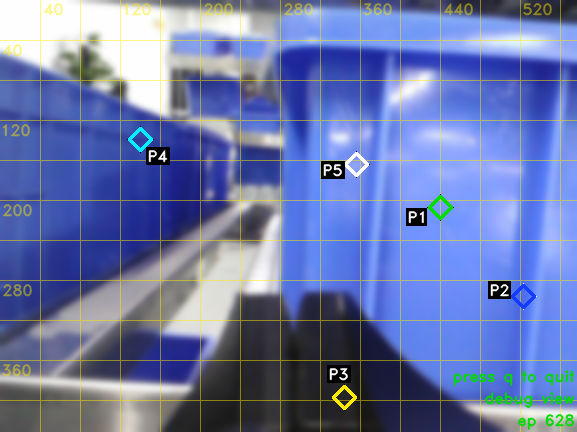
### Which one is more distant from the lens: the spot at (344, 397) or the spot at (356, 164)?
The spot at (356, 164)

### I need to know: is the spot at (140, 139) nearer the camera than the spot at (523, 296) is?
No

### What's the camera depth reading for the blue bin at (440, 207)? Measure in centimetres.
19.6 cm

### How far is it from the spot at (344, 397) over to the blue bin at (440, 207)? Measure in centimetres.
13.8 cm

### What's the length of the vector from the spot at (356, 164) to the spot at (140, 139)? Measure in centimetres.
33.7 cm

